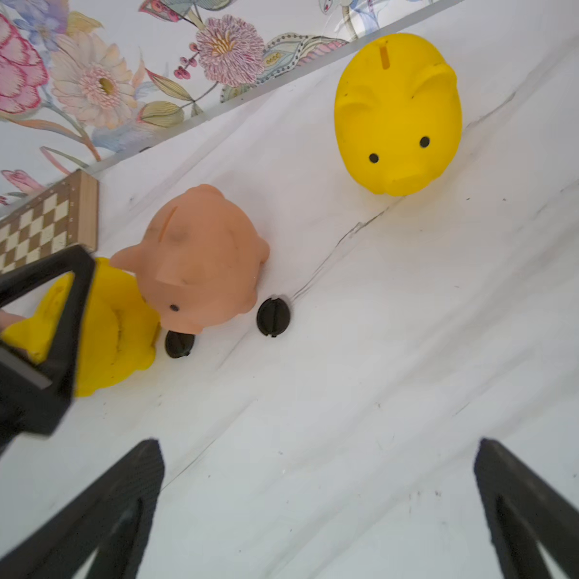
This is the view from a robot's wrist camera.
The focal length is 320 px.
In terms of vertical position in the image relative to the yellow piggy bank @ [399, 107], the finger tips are further down.
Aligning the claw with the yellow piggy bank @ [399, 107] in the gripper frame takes 55 millimeters right and 86 millimeters up.
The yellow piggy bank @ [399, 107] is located 212 millimeters from the end effector's fingertips.
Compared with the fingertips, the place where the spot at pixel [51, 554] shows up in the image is lower.
